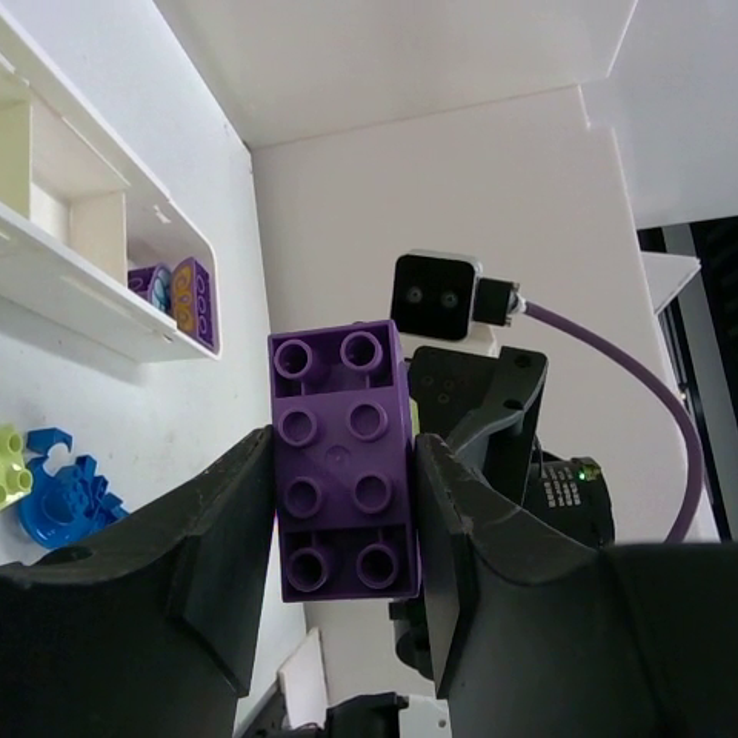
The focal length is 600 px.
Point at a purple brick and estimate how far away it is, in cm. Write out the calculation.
Pixel: (342, 423)
Endpoints: (337, 328), (351, 597)
Size in the image = sqrt((351 - 337)^2 + (597 - 328)^2) = 269 px
True size ≈ 6.2 cm
Depth = focal length * true size / size in the image = 600 * 6.2 / 269 = 13.8 cm
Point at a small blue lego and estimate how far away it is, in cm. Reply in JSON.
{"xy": [69, 506], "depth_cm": 31.2}
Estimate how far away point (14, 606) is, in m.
0.04
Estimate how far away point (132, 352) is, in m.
0.42
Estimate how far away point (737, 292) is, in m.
3.67
